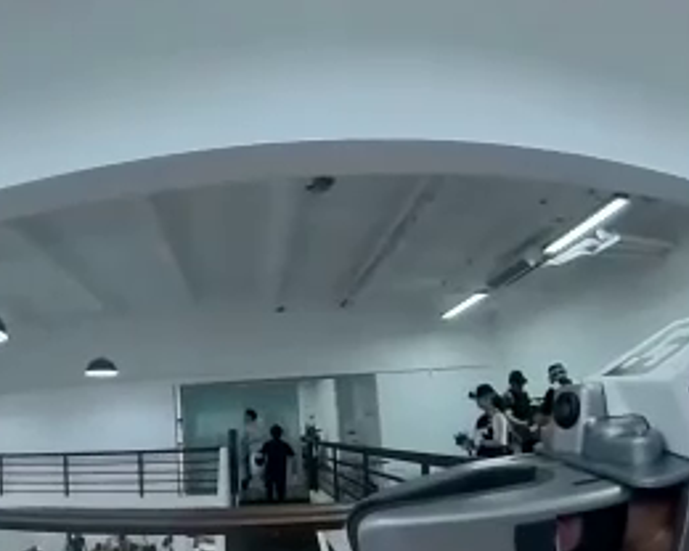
(1) Please tell me the depth of the spot at pixel (520, 321) as seen from the camera. Answer in cm. Round it. Answer in JSON.
Solution: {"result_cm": 767}
(2) Please tell me the depth of the spot at pixel (292, 327) as seen from the camera. Answer in cm. Round it. Answer in JSON.
Solution: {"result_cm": 650}
(3) Please tell me the depth of the spot at pixel (470, 104) as seen from the camera. Answer in cm. Round it. Answer in JSON.
Solution: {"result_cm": 165}
(4) Please tell me the depth of the spot at pixel (107, 496) as seen from the camera. Answer in cm. Round it. Answer in JSON.
Solution: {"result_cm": 474}
(5) Please tell me the depth of the spot at pixel (27, 382) as seen from the camera. Answer in cm. Round it. Answer in JSON.
Solution: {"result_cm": 493}
(6) Please tell me the depth of the spot at pixel (321, 486) as seen from the camera. Answer in cm. Round it. Answer in JSON.
Solution: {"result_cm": 585}
(7) Please report the distance between the lens and the spot at pixel (470, 86). Answer in cm. Round it. Answer in JSON.
Solution: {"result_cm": 169}
